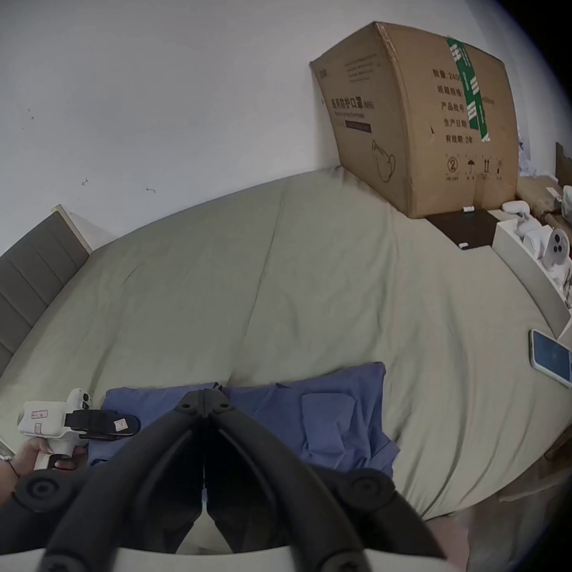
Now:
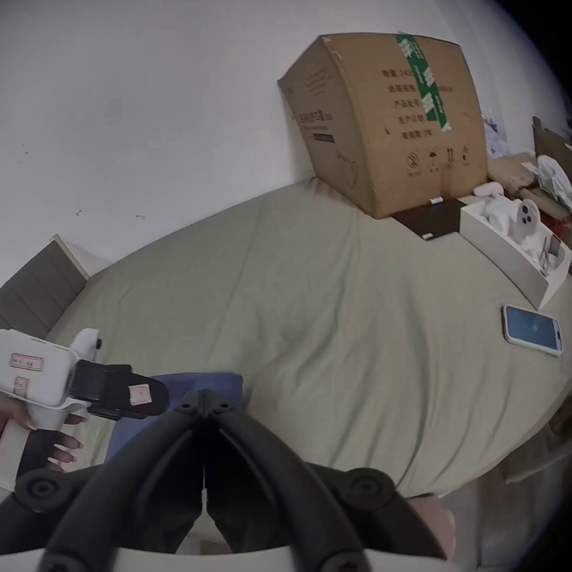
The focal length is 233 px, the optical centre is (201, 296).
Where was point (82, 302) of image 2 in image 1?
[84, 277]
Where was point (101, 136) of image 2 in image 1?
[115, 102]
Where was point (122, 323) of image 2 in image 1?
[129, 305]
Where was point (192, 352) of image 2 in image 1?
[214, 345]
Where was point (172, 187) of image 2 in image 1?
[188, 161]
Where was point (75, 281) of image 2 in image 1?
[76, 254]
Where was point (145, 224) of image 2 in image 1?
[156, 199]
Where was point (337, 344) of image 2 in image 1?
[381, 350]
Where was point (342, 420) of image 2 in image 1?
[387, 434]
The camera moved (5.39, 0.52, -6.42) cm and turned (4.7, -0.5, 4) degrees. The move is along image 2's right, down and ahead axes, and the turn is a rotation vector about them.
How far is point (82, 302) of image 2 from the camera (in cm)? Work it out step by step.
Same point in image 1: (84, 277)
Lens distortion: too large to triangulate
Depth ~ 111.4 cm
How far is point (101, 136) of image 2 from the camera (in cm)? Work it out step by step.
Same point in image 1: (115, 102)
Lens distortion: too large to triangulate
Depth ~ 94.4 cm
